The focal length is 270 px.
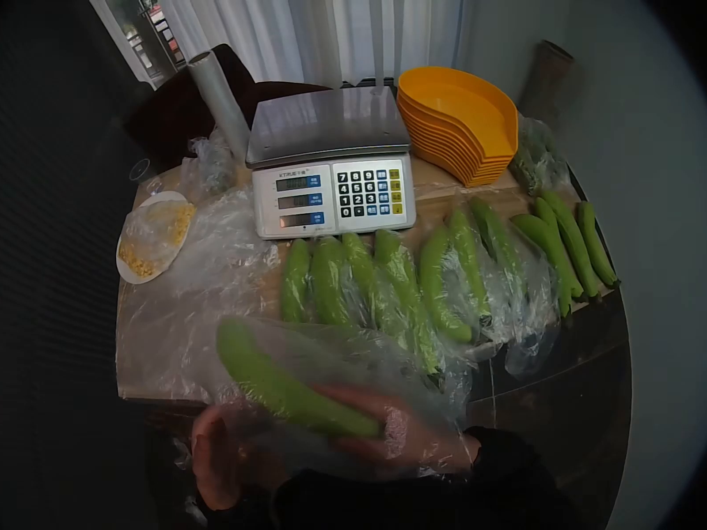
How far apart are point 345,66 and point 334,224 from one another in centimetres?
179.3

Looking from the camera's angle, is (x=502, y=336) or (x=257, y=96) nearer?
(x=502, y=336)

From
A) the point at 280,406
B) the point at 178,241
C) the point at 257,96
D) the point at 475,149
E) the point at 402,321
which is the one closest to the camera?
the point at 280,406

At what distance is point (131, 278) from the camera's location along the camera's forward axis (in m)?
0.465

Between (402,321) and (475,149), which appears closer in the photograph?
(402,321)

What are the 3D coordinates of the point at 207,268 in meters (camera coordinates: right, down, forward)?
(-0.284, 0.005, 0.476)

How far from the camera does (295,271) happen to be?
16.56 inches

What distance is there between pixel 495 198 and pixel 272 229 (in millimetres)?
463

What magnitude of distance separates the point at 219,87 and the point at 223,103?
3.9cm

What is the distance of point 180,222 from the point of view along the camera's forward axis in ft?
1.615

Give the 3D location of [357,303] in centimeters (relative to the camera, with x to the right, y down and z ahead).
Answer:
(0.6, 5.8, 41.0)

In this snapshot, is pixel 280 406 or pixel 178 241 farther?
pixel 178 241

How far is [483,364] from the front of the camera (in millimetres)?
977

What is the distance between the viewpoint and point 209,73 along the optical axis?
334mm

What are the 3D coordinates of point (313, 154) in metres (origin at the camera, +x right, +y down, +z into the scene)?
(-0.064, -0.189, 0.431)

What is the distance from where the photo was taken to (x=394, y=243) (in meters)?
0.429

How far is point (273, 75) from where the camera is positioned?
1549mm

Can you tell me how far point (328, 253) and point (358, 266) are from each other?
0.172 feet

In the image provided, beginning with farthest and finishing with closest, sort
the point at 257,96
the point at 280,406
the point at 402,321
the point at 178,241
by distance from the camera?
1. the point at 257,96
2. the point at 178,241
3. the point at 402,321
4. the point at 280,406

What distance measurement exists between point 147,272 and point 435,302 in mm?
563

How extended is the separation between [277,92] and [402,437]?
196.5cm

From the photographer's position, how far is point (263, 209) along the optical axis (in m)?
0.457

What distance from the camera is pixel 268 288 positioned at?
45.9 cm
